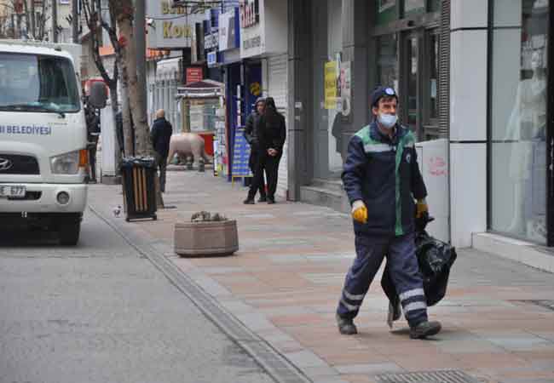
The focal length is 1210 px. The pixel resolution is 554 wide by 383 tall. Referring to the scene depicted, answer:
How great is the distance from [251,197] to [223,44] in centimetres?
746

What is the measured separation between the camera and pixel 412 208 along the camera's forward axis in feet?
28.3

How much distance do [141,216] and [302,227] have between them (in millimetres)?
2877

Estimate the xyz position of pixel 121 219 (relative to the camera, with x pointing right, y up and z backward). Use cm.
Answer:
(-255, -45, -1978)

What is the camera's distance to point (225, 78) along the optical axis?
3067 cm

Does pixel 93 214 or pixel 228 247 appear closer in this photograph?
pixel 228 247

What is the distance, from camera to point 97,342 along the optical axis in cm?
853

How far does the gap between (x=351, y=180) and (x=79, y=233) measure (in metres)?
8.76

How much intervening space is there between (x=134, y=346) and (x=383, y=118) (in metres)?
2.37

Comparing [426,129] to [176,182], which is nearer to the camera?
[426,129]

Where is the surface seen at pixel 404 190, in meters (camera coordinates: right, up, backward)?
(0.91, 0.01, -8.58)

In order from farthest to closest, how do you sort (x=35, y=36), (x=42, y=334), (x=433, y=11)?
1. (x=35, y=36)
2. (x=433, y=11)
3. (x=42, y=334)

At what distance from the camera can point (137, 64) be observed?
22.0 m

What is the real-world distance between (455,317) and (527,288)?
1.81m

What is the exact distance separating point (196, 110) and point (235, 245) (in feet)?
84.8

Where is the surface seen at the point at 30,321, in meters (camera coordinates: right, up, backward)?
(-1.93, -1.02, -9.41)

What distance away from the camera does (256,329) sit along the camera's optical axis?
29.8 feet

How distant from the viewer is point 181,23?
4078 centimetres

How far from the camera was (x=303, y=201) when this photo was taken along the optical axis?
22.5m

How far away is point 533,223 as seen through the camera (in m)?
12.8

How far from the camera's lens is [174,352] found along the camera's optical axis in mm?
8172

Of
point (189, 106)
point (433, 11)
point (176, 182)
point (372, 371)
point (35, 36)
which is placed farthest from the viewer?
point (35, 36)

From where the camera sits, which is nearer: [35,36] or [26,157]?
[26,157]
